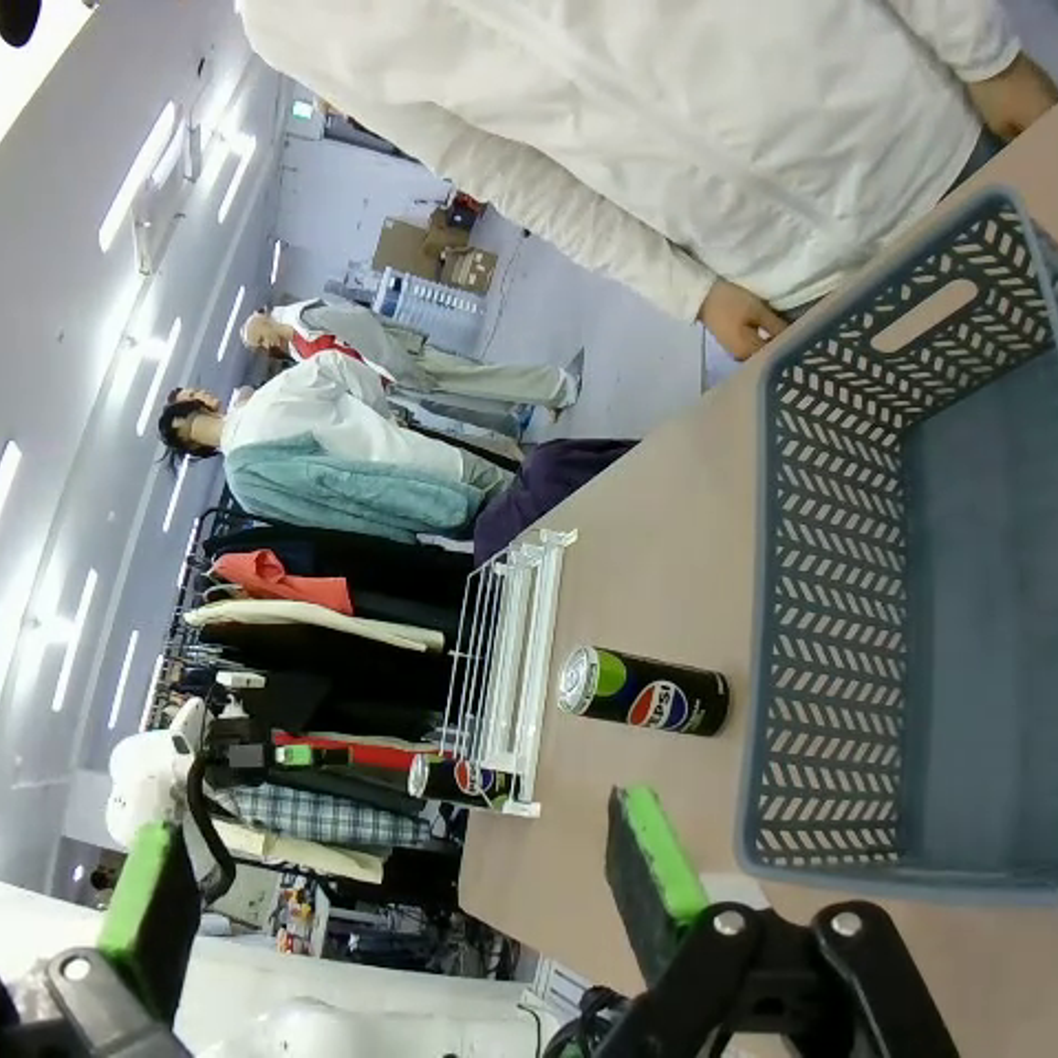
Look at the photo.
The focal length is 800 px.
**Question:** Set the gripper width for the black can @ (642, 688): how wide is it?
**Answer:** approximately 54 mm

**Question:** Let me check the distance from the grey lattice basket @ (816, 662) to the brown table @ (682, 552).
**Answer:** approximately 341 mm

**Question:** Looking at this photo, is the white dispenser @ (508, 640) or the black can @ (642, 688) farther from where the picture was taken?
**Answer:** the white dispenser

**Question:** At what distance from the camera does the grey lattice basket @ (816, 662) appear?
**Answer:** approximately 420 mm

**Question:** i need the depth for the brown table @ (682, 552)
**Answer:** approximately 754 mm

